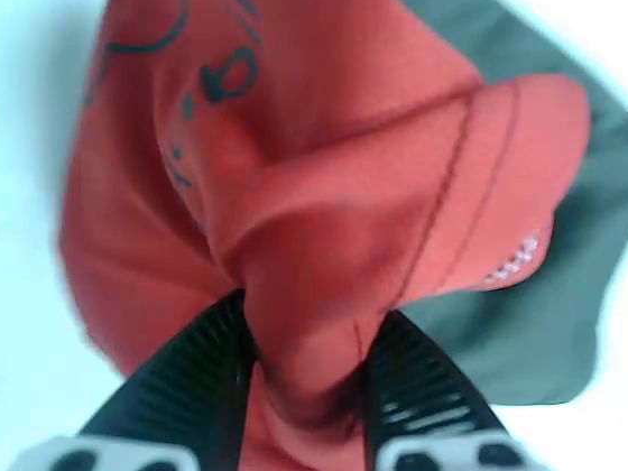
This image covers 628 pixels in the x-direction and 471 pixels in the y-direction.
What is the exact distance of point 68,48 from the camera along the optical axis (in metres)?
0.21

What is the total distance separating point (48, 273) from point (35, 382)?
4.8 centimetres

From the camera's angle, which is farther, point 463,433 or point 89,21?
point 89,21

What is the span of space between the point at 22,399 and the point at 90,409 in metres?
0.03

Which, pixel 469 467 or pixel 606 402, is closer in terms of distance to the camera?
pixel 469 467

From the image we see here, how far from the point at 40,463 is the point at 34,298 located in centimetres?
16.7

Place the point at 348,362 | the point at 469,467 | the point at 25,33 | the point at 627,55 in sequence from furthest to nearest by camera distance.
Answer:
the point at 627,55
the point at 25,33
the point at 348,362
the point at 469,467

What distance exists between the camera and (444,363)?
0.10 metres

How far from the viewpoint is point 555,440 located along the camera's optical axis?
0.27 m

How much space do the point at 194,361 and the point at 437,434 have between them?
48 millimetres

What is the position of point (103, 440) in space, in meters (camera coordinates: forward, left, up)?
(0.079, 0.032, -0.031)

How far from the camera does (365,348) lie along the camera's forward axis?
10.8cm

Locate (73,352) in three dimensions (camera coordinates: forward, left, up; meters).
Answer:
(0.223, 0.105, -0.051)

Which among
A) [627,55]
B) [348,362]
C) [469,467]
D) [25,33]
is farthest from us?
[627,55]

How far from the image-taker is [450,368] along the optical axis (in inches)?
3.98

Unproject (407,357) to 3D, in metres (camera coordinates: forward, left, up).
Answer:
(0.105, -0.019, -0.025)

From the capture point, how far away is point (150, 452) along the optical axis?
7.5 centimetres

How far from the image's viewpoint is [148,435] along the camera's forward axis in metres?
0.08

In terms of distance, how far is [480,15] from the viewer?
0.22m

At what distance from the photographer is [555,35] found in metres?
0.25

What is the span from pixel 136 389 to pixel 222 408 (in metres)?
0.02

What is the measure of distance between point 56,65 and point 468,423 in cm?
21.0

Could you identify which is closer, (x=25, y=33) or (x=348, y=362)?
(x=348, y=362)
